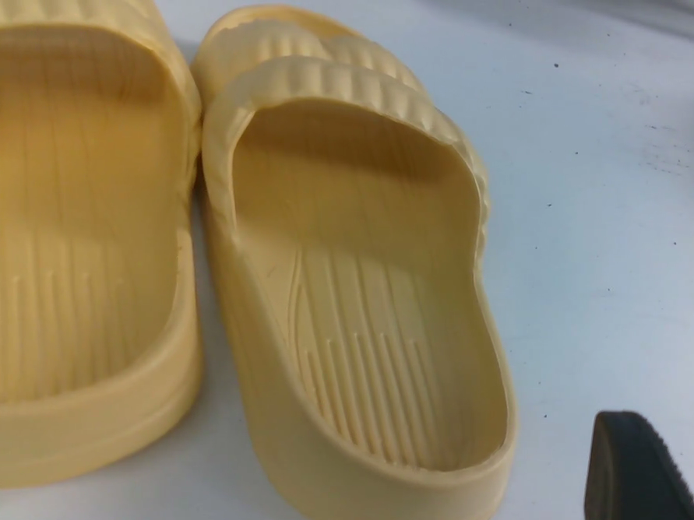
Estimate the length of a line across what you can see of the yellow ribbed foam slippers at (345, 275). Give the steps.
Real size ≈ 9.4 cm
Endpoints: (217, 292), (481, 259)
Apparent size = √((481 − 217)² + (292 − 259)²) = 266 px
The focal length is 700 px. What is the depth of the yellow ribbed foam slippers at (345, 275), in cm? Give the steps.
Distance from the camera = focal length × real size / apparent size = 700 × 9.4 / 266 = 24.7 cm
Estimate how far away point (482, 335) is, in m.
0.243
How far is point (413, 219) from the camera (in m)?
0.280
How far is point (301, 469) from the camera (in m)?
0.187
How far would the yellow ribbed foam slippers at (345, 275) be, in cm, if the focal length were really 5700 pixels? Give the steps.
Distance from the camera = focal length × real size / apparent size = 5700 × 9.4 / 266 = 201.4 cm
